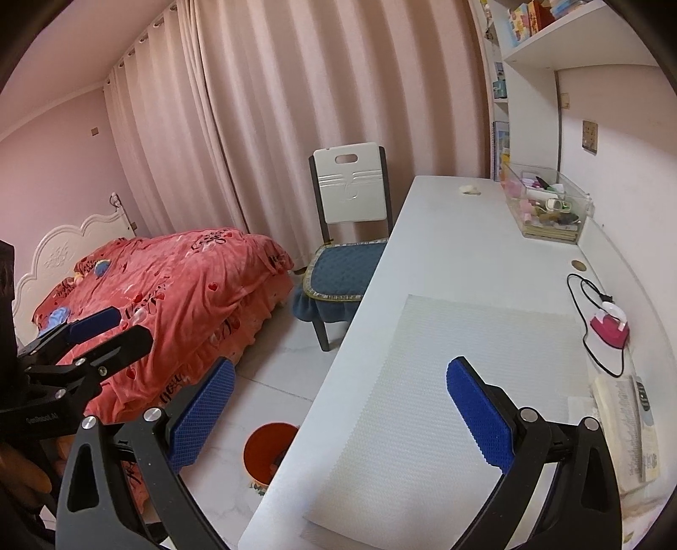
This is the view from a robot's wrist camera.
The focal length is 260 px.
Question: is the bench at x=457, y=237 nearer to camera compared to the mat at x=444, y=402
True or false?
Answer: False

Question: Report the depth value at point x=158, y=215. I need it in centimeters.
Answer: Point x=158, y=215 sits about 211.5 cm away.

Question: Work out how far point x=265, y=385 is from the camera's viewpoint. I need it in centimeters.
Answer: The camera is 119.8 cm from point x=265, y=385.

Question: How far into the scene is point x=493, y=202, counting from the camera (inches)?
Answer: The camera is 30.1 in from point x=493, y=202.

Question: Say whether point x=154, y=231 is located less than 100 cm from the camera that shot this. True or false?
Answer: False

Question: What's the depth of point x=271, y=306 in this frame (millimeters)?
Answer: About 1496 mm from the camera.

